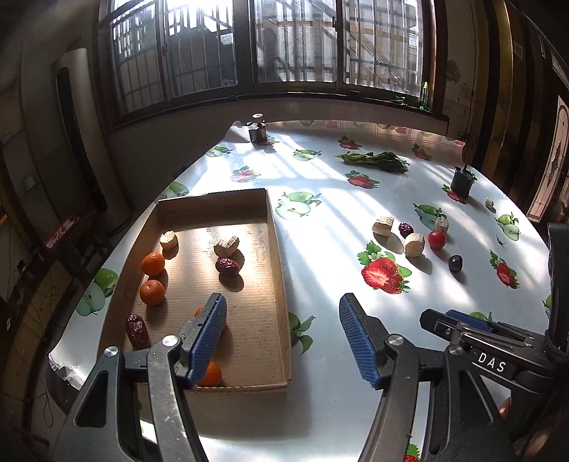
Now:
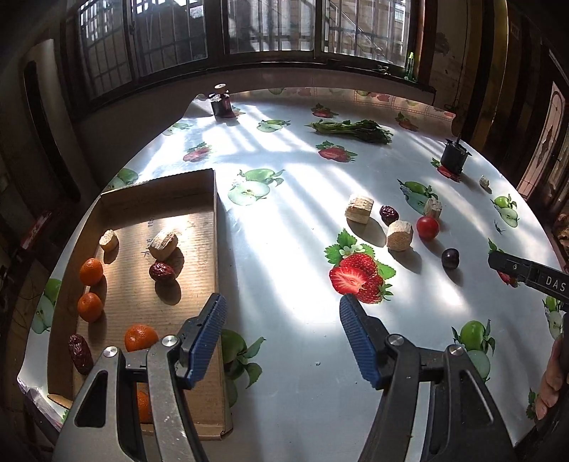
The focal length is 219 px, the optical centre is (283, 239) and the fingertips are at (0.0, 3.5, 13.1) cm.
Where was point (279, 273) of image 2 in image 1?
[323, 271]
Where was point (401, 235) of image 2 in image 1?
[415, 243]
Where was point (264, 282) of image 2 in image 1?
[311, 277]
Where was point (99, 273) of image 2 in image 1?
[162, 265]
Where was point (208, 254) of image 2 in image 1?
[265, 255]
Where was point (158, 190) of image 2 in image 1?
[213, 203]
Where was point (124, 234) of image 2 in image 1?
[182, 236]
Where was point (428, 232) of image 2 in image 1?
[437, 243]
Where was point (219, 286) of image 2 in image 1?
[278, 279]
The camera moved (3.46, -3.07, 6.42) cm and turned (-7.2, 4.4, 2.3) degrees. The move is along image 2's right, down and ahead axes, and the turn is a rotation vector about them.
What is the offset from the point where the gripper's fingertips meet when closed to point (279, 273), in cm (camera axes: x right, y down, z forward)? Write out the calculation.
In image 1: (323, 271)
Lens distortion: small
Without the rotation = (323, 271) rotated by (7.2, -4.4, -2.3) degrees = (306, 242)
Parallax in y = 242 - 273 = -31 px
Pixels from centre = 242 - 239 = 3 px
Depth = (focal length * move down - pixels from centre * move ahead) / parallax = (219 * (-3.07) - 3 * 6.42) / (-31) = (-672.33 - 19.26) / (-31) = -691.59 / (-31) = 22.3 cm
Right of the camera = (x - centre x) * depth / focal length = (279 - 283) * 22.3 / 219 = -0.4 cm
Down from the camera = (y - centre y) * depth / focal length = (273 - 239) * 22.3 / 219 = 3.5 cm
From the fingertips = (right, down, depth) - fingertips = (-0.4, 3.5, 22.3) - (0.0, 3.5, 13.1) = (-0.4, 0.0, 9.2) cm
Between the fingers? no
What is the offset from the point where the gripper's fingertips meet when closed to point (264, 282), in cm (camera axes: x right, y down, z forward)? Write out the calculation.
In image 1: (311, 277)
Lens distortion: small
Without the rotation = (311, 277) rotated by (7.2, -4.4, -2.3) degrees = (295, 248)
Parallax in y = 248 - 282 = -34 px
Pixels from centre = 248 - 239 = 9 px
Depth = (focal length * move down - pixels from centre * move ahead) / parallax = (219 * (-3.07) - 9 * 6.42) / (-34) = (-672.33 - 57.78) / (-34) = -730.11 / (-34) = 21.5 cm
Right of the camera = (x - centre x) * depth / focal length = (264 - 283) * 21.5 / 219 = -1.9 cm
Down from the camera = (y - centre y) * depth / focal length = (282 - 239) * 21.5 / 219 = 4.2 cm
From the fingertips = (right, down, depth) - fingertips = (-1.9, 4.2, 21.5) - (0.0, 3.5, 13.1) = (-1.9, 0.7, 8.4) cm
Between the fingers? no
